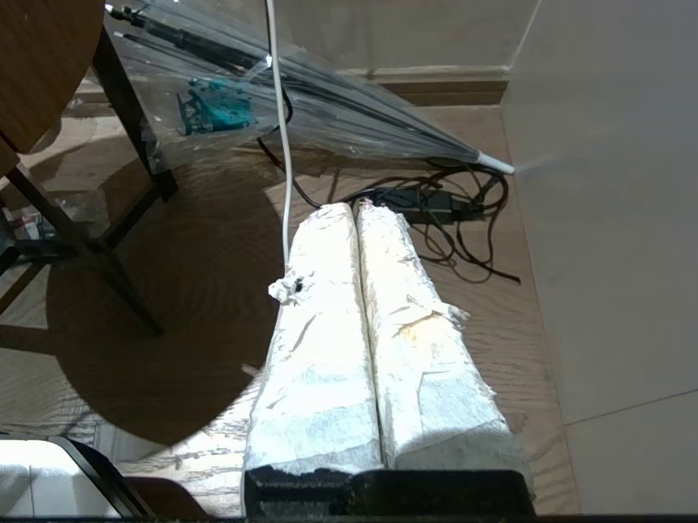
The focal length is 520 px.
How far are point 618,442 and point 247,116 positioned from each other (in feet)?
1.848

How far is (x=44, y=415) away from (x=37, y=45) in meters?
0.517

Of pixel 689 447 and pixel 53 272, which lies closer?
pixel 689 447

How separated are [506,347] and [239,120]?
1.541ft

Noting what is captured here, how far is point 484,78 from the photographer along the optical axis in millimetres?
831

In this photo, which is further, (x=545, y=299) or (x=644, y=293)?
(x=545, y=299)

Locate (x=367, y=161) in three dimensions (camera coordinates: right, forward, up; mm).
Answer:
(27, 829, 157)

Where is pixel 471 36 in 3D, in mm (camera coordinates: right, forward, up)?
(178, 776, 328)

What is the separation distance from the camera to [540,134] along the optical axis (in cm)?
71.9

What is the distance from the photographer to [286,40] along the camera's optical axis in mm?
735

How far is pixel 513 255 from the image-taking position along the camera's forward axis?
77.5 centimetres

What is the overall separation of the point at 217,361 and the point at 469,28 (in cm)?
58.4

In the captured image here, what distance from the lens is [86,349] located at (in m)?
0.677

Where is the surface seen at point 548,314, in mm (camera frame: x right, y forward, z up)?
(263, 722, -70)

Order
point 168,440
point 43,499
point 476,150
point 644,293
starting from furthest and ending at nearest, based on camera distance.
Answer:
point 476,150
point 168,440
point 644,293
point 43,499

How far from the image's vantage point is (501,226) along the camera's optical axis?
2.585ft

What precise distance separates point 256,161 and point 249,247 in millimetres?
149

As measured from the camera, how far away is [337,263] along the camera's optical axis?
9.8cm

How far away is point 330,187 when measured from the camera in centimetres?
80.9

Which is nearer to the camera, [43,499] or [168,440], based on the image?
[43,499]

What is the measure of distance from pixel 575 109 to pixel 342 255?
0.615 meters

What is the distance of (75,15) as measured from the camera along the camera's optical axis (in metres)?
0.320

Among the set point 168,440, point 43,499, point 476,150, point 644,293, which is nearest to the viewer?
point 43,499
